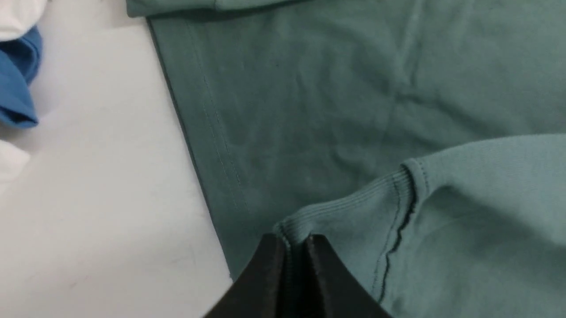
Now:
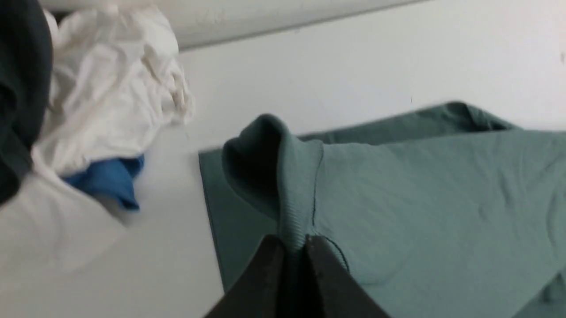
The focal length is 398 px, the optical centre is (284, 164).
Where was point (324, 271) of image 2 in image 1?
on the gripper
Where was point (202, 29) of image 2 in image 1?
out of view
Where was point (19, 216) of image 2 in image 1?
out of view
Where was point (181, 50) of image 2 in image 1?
out of view
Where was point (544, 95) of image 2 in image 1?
out of view
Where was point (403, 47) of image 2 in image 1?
out of view
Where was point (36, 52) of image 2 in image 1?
out of view
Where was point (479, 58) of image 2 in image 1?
out of view
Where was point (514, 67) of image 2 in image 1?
out of view
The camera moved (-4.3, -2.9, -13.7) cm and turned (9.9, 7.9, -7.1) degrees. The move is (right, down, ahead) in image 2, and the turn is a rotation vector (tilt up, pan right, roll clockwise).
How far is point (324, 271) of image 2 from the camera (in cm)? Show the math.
Match in image 1: it moves with the camera, so can't triangulate
Depth: about 9.2 cm
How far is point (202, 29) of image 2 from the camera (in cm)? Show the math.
Match in image 1: out of view, so can't triangulate
Depth: about 42.5 cm
